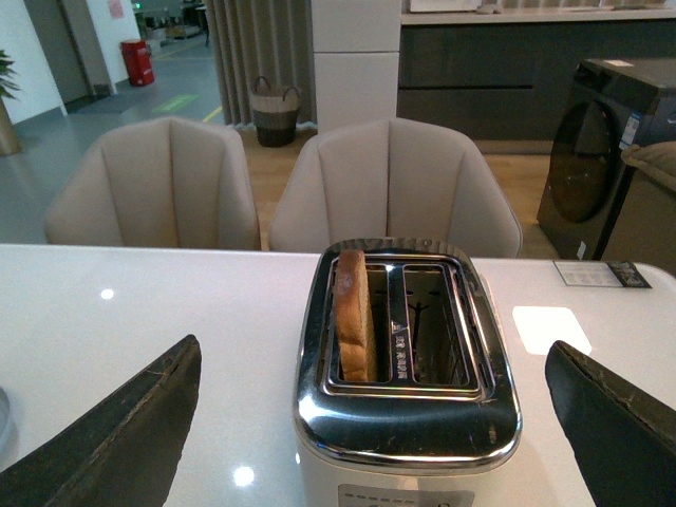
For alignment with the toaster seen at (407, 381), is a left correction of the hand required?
No
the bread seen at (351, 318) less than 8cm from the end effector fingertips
No
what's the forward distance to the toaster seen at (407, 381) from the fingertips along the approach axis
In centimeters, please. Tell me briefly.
Roughly 13.0cm.
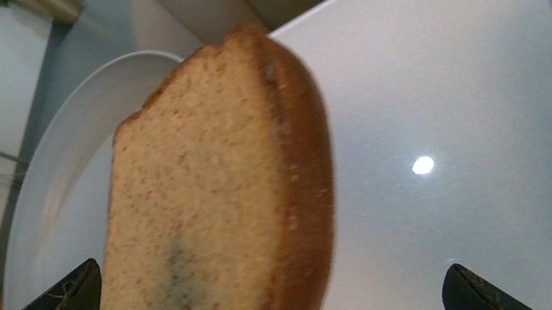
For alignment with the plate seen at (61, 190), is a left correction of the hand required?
Yes
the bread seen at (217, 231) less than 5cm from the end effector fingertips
Yes
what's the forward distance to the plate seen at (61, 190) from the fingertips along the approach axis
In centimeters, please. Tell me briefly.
Roughly 16.8cm.
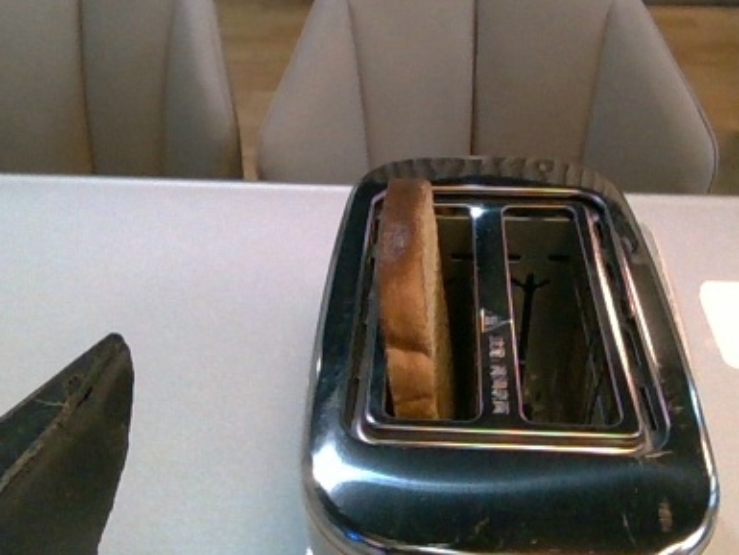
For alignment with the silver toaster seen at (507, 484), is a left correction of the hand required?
No
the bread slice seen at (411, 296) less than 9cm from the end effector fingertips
No
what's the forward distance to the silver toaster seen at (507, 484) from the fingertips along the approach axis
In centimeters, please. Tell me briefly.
Roughly 10.1cm.
